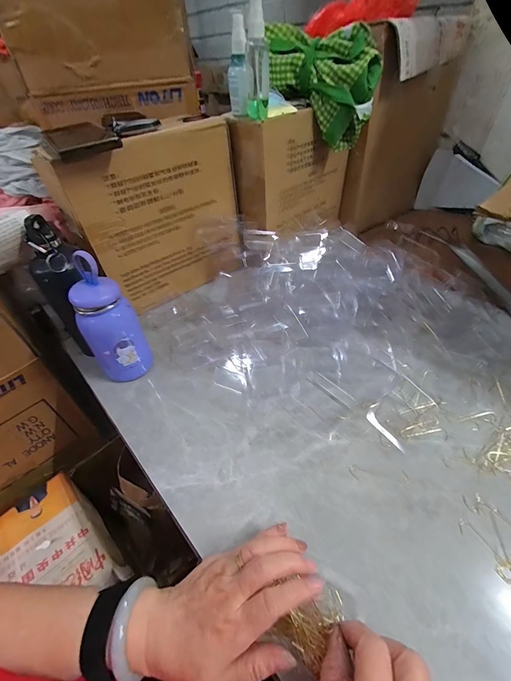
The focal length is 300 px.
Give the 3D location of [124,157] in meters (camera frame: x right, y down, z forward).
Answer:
(-0.190, -0.265, 0.429)

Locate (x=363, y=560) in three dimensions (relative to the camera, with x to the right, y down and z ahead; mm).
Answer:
(103, 209, 281)

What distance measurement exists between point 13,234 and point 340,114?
0.55 metres

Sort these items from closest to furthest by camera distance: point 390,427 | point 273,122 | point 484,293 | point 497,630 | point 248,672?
point 248,672 < point 497,630 < point 390,427 < point 273,122 < point 484,293

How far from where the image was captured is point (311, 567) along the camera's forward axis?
24.5 centimetres

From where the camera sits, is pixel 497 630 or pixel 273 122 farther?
pixel 273 122

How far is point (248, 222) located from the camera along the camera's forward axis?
0.54m

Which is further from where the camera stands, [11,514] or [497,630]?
[11,514]

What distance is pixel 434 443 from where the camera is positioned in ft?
1.19

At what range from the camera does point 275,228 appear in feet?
1.96

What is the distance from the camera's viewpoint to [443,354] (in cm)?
45.3

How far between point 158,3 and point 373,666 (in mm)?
969

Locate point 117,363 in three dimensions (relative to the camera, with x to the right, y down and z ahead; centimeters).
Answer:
(-19.9, 3.3, 42.7)

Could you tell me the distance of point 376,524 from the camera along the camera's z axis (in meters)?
0.30

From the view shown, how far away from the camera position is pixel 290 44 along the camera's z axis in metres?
0.52

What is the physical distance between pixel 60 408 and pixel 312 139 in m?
0.73

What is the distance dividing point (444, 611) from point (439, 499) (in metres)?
0.09

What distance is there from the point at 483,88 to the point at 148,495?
120.8 cm

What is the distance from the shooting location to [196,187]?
1.718 feet

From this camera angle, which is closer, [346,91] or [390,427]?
[390,427]

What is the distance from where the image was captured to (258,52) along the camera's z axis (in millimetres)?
442

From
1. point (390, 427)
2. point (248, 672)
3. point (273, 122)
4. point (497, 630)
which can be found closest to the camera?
point (248, 672)

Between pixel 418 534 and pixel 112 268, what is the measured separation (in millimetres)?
554
